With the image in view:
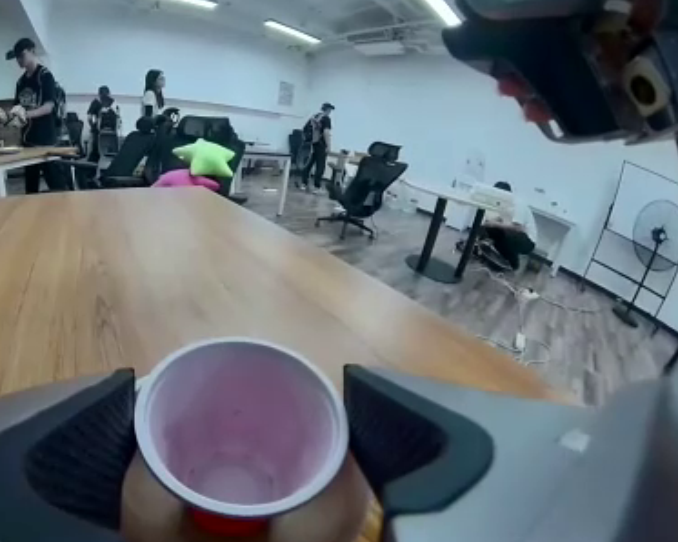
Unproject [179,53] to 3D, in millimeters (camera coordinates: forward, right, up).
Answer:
(3521, -2665, 4075)

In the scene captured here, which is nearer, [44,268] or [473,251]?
[44,268]

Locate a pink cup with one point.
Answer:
[235, 406]

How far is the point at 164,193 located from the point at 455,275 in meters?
2.64

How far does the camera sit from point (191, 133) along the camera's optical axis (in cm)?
135.8

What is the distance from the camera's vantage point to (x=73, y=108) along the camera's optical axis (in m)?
2.61

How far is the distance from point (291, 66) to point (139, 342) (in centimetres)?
711.0

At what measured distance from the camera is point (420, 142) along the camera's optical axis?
4787mm

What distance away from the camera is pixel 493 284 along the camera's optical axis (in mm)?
2796

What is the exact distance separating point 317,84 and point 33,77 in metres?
5.87

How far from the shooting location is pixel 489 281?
9.448ft

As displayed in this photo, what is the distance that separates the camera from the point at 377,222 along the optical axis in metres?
3.95

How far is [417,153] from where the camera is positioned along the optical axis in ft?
15.96

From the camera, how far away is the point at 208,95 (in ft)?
14.24

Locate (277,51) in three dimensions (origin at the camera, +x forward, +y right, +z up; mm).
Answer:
(4909, -1045, 4864)

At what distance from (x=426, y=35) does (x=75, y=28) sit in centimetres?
587.4

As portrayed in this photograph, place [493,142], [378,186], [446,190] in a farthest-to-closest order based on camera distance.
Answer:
[493,142]
[378,186]
[446,190]

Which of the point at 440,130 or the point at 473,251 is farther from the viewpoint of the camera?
the point at 440,130
